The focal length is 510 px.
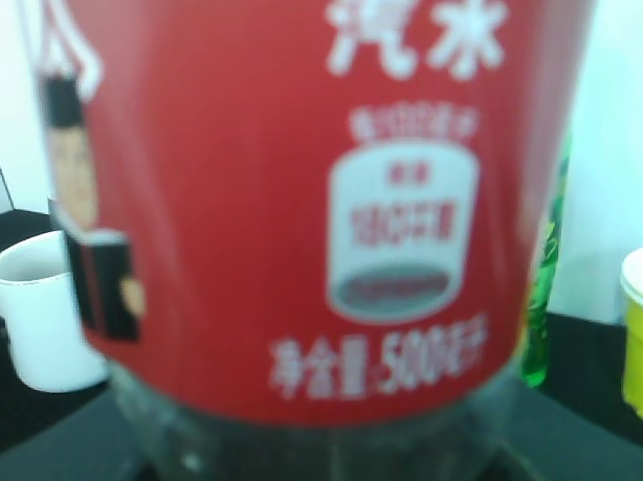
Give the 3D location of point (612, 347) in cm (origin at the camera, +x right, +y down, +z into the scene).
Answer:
(21.9, 8.1, 39.3)

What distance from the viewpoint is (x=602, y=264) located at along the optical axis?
0.425 m

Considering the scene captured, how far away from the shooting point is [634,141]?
37.8 cm

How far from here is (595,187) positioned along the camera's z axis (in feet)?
1.313

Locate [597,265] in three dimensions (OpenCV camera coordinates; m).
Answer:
(0.227, 0.020, 0.426)

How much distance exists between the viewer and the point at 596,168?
39.3 cm

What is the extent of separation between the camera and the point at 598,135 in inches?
15.02

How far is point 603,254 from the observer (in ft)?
1.383

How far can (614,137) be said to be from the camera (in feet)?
1.245

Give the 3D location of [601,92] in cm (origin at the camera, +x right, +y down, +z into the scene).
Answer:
(20.1, -10.6, 36.8)

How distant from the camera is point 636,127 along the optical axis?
373 millimetres

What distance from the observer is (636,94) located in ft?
1.193
